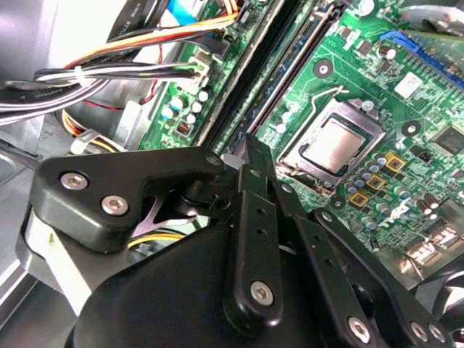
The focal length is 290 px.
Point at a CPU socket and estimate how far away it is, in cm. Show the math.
Location: (328, 148)
Edges: (299, 180), (362, 109)
Apparent size = √((362 - 299)² + (180 - 109)²) = 95 px
Actual size ≈ 6.6 cm
Depth = focal length · actual size / apparent size = 290 · 6.6 / 95 = 20.1 cm
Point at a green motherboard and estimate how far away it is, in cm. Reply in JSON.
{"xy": [358, 115], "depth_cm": 18.6}
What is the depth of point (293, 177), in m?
0.22
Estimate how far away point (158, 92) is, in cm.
20.3
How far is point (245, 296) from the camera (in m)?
0.06
